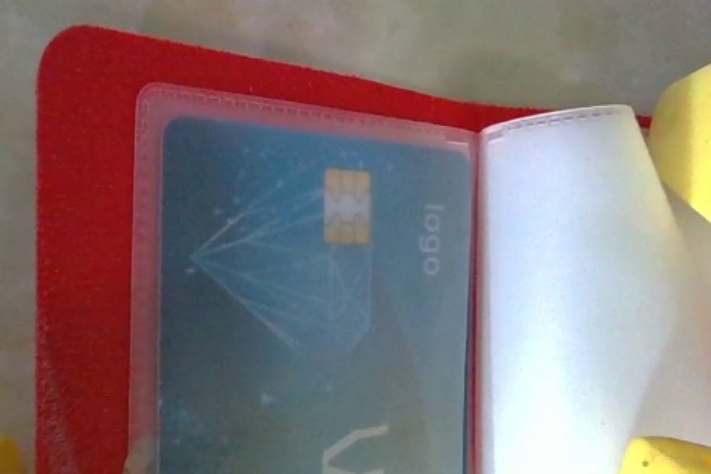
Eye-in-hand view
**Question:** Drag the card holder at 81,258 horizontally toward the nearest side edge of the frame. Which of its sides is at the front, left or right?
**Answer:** Left.

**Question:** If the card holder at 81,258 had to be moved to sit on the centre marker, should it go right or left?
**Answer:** Right.

